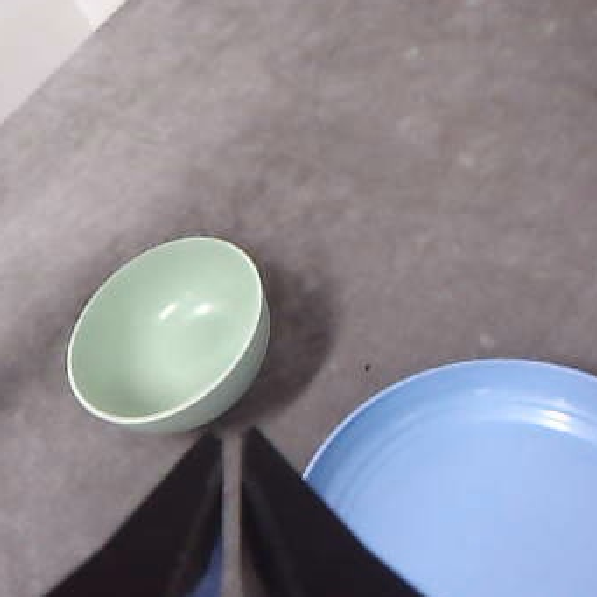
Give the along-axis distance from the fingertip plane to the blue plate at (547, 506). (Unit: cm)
about 20 cm
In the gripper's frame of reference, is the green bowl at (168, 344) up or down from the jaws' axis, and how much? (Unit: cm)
17 cm down
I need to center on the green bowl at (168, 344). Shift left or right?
left
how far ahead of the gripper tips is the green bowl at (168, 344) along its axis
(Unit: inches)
about 15 in
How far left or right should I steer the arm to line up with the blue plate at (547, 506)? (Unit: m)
0.15 m to the right
